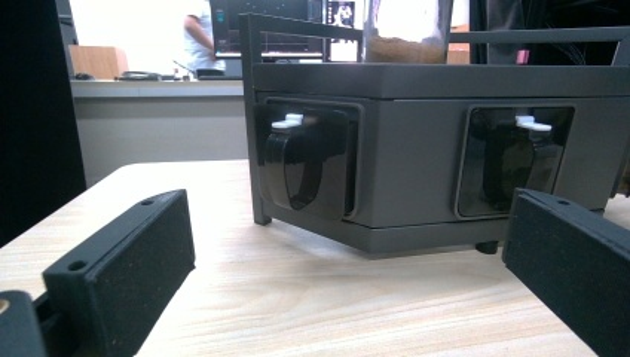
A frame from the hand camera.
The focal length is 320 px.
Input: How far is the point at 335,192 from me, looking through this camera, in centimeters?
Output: Around 18.8 cm.
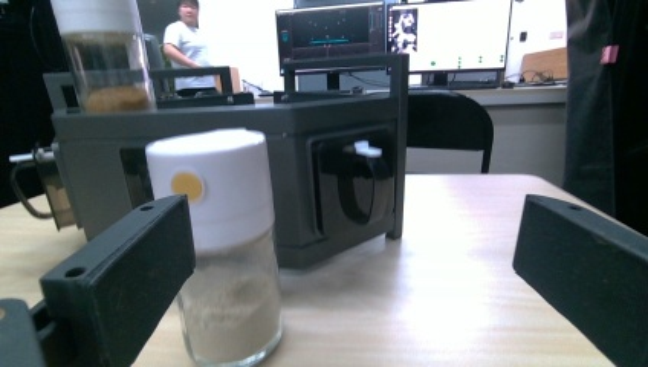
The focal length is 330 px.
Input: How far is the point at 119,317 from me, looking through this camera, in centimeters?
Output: Around 6.1 cm.
